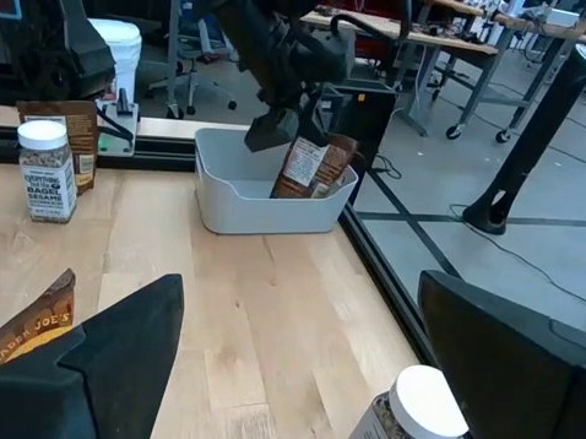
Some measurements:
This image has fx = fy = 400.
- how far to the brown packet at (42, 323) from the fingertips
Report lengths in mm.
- 189 mm
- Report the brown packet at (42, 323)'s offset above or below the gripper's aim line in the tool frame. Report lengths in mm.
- down 81 mm
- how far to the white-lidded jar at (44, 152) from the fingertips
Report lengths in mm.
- 381 mm
